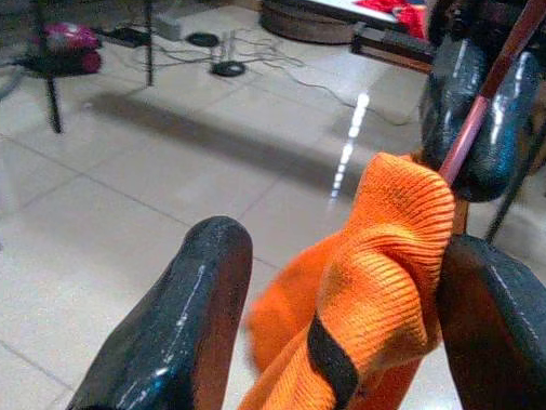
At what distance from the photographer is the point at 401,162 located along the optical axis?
105mm

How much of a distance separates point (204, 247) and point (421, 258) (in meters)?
0.042

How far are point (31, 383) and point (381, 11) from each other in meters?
1.089

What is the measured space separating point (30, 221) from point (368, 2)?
1.015m

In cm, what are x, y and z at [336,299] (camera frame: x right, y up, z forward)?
(1.2, -1.8, 8.6)

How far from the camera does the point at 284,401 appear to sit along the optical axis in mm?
81

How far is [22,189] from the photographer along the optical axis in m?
1.256

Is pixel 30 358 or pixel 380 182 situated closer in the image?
pixel 380 182

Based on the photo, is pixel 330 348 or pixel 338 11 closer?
pixel 330 348

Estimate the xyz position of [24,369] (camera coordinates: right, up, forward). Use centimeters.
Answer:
(-49.3, -32.7, 90.7)

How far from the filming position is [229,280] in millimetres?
81

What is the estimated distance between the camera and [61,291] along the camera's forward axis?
1.038 m

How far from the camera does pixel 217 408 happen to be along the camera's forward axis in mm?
74

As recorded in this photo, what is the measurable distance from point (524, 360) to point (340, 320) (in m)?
0.032

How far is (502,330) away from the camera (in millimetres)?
67

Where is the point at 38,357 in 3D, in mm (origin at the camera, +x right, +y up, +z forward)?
(-477, -310, 927)

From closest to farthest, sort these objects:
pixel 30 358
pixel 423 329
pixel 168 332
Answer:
pixel 168 332
pixel 423 329
pixel 30 358

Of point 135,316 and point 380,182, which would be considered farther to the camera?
point 380,182

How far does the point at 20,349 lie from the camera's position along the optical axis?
933mm

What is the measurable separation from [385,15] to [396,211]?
103.1 centimetres

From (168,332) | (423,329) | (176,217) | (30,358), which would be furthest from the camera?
(176,217)

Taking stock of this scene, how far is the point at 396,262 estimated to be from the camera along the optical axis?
8.6cm
